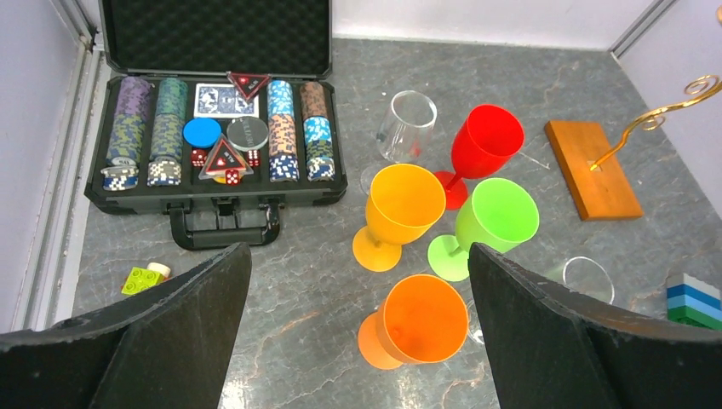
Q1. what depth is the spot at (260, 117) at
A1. Roughly 54.8 cm.

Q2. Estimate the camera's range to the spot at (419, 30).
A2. Roughly 78.9 cm.

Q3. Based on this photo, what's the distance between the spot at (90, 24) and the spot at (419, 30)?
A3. Roughly 62.5 cm.

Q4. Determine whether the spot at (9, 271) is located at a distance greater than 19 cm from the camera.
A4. Yes.

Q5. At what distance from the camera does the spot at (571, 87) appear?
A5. Roughly 82.0 cm.

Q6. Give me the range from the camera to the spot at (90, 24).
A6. Roughly 65.1 cm.

